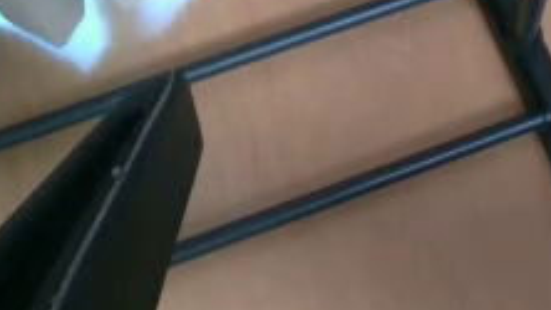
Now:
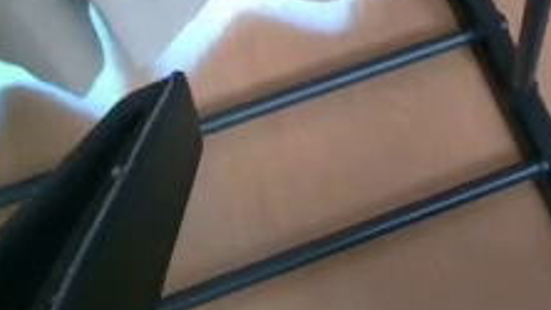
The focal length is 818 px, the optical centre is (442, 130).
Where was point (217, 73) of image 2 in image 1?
[206, 13]
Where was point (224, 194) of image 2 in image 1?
[215, 145]
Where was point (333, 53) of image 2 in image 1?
out of view
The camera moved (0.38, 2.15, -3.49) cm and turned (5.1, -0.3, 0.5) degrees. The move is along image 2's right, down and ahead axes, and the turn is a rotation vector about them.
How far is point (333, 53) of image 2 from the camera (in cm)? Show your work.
In image 1: out of view, so can't triangulate
Depth by eye ≈ 89.8 cm
